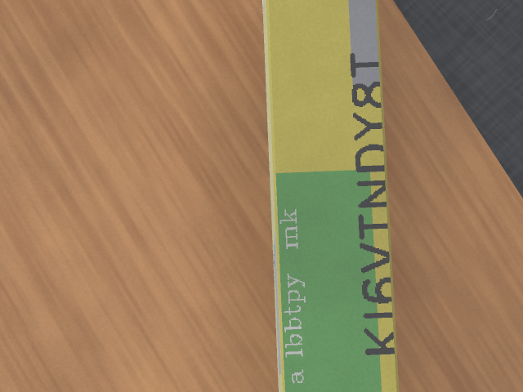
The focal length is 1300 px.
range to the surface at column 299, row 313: 15.2 in
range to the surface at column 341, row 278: 15.3 in
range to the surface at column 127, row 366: 18.7 in
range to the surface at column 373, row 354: 15.2 in
